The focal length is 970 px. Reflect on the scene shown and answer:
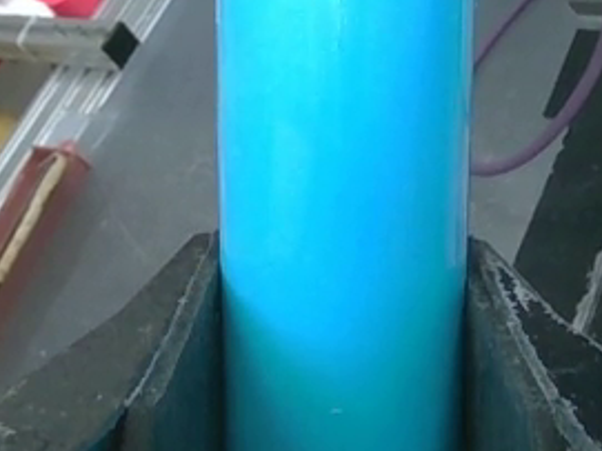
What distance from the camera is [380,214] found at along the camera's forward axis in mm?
114

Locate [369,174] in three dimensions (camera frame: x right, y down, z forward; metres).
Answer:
(0.008, -0.006, 0.113)

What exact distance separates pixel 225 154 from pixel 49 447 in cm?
5.6

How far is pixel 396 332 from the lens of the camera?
0.381ft

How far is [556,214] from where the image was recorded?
0.511 metres

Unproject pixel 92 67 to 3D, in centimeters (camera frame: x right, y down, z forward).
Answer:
(-17.3, -13.2, 80.7)

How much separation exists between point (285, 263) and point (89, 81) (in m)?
0.718

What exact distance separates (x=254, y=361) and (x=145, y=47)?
699 mm

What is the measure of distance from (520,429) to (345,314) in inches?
1.28

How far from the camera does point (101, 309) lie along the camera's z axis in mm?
650

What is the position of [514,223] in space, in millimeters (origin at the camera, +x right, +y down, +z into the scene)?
(116, -2, 522)

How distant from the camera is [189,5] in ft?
2.587

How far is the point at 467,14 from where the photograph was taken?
120 mm

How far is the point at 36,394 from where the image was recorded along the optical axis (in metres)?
0.087

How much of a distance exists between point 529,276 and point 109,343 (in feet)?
1.388

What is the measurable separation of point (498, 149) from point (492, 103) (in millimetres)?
37

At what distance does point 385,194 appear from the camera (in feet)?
0.373

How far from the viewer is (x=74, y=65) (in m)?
0.821
